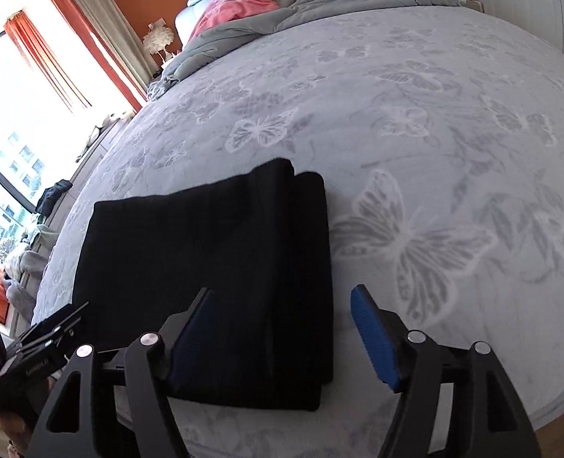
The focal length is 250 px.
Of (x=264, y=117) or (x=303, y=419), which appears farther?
(x=264, y=117)

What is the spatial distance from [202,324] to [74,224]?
616 millimetres

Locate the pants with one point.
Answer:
[204, 252]

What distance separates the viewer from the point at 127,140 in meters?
0.628

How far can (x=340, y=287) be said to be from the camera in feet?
0.530

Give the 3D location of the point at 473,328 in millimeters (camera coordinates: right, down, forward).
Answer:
(117, 62, 107)

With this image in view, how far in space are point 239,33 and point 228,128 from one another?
0.824 m

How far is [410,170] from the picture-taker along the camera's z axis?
7.56 inches

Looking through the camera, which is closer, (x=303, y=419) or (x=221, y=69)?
(x=303, y=419)

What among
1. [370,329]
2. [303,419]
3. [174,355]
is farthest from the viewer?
[303,419]

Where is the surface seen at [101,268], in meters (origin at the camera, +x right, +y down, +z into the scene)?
(-0.181, 0.041, 0.196)

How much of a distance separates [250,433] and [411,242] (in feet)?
0.583

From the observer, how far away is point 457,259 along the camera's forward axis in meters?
0.136

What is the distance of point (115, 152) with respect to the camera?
0.618 metres

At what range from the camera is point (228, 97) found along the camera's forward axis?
461 mm

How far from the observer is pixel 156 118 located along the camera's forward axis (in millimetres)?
607

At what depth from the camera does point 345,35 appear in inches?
19.38

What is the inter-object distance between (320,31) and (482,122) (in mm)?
687
